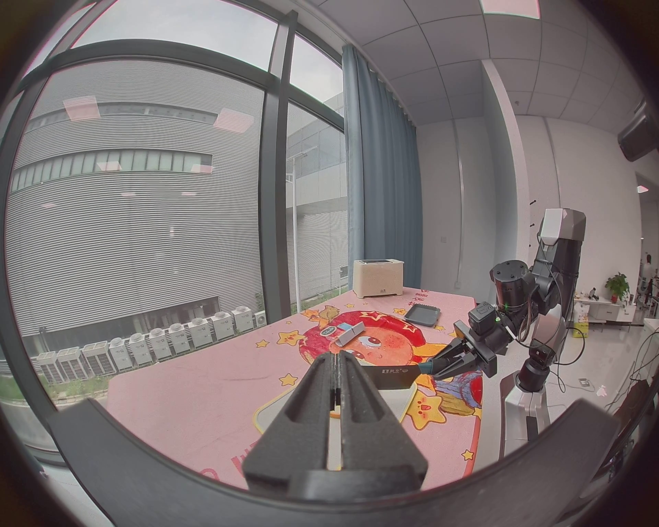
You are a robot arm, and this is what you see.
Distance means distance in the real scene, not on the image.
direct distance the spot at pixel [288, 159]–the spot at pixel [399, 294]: 99.6 cm
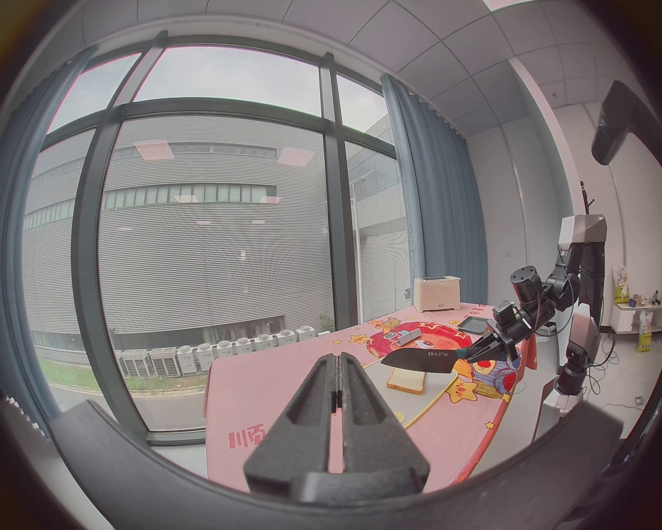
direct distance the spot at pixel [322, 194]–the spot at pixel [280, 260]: 51.4 cm
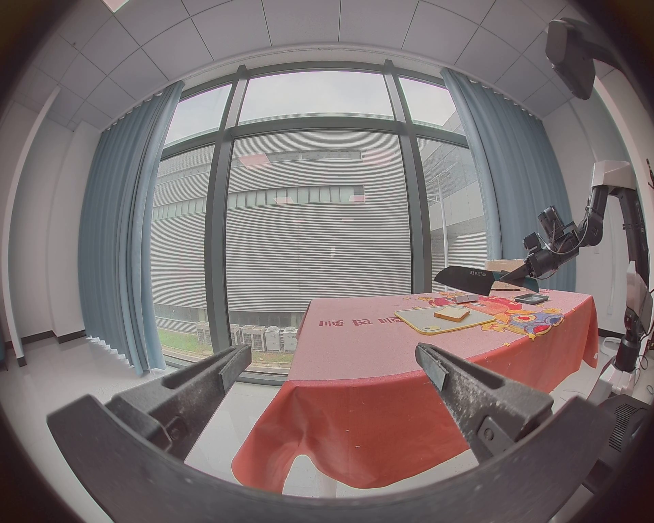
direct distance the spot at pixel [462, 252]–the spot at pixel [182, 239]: 225.2 cm
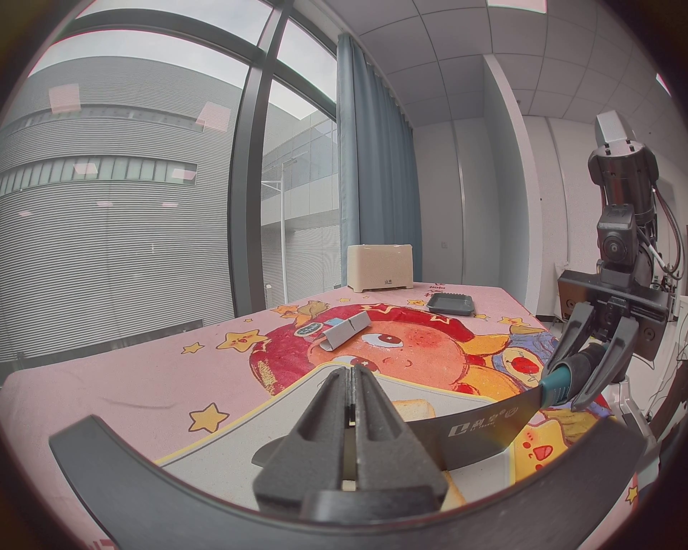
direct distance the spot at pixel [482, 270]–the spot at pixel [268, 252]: 277.0 cm
